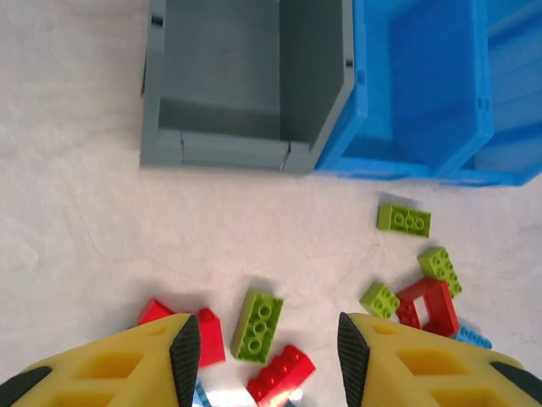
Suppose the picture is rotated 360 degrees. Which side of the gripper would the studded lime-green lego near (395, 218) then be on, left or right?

right

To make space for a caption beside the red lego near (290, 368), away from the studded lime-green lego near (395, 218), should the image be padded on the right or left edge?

left

